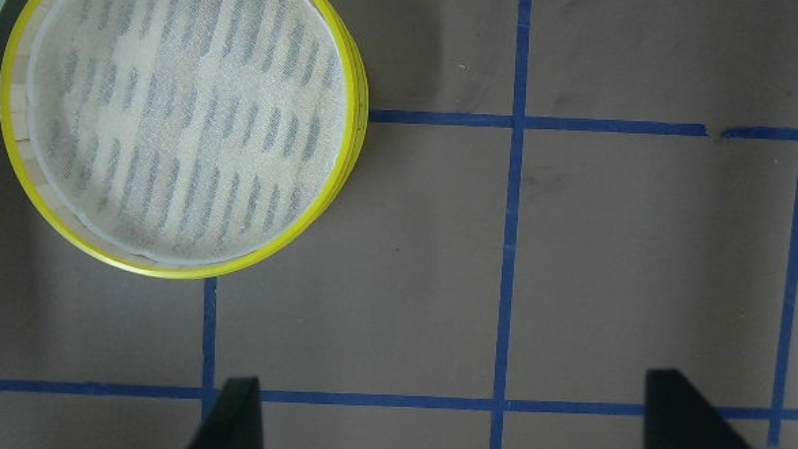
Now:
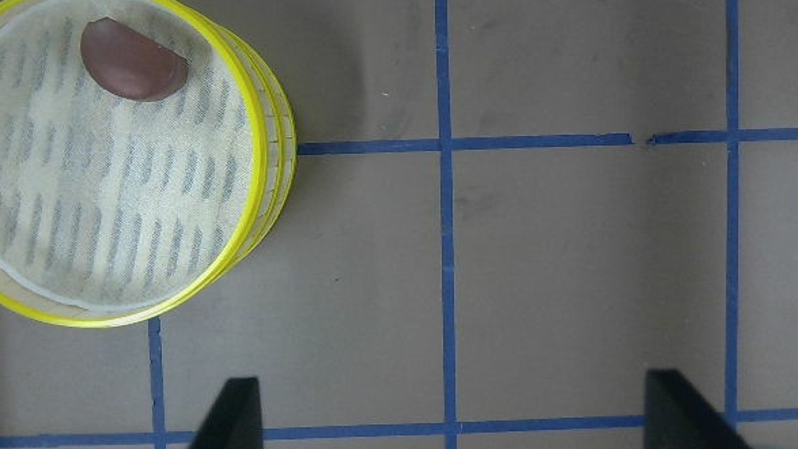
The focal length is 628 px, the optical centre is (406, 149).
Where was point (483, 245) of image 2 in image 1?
[547, 226]
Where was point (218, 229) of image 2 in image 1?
[297, 190]
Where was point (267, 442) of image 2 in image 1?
[314, 406]
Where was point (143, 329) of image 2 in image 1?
[200, 285]
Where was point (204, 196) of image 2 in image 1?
[285, 156]
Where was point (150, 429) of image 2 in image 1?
[199, 384]
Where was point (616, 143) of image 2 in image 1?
[690, 134]
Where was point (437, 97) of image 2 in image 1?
[514, 73]
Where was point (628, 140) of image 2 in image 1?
[703, 132]
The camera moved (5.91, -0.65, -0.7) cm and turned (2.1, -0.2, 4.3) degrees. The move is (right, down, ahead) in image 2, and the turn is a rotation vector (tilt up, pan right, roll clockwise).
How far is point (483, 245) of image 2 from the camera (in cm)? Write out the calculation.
Same point in image 1: (547, 226)
Lens distortion: small
With the camera's turn undone = (547, 226) rotated by (-2.1, 0.2, -4.3) degrees = (556, 239)
Disparity in x = 556 - 483 = 73 px
Pixels from centre = 556 - 406 = 150 px
Depth = (focal length * move right - pixels from centre * move ahead) / disparity = (628 * 5.91 - 150 * (-0.7)) / 73 = (3711.48 - (-105)) / 73 = 3816.48 / 73 = 52.3 cm
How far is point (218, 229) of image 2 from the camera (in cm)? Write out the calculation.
Same point in image 1: (297, 190)
Lens distortion: small
With the camera's turn undone = (297, 190) rotated by (-2.1, 0.2, -4.3) degrees = (303, 221)
Disparity in x = 303 - 218 = 85 px
Pixels from centre = 303 - 406 = -103 px
Depth = (focal length * move right - pixels from centre * move ahead) / disparity = (628 * 5.91 - (-103) * (-0.7)) / 85 = (3711.48 - 72.1) / 85 = 3639.38 / 85 = 42.8 cm
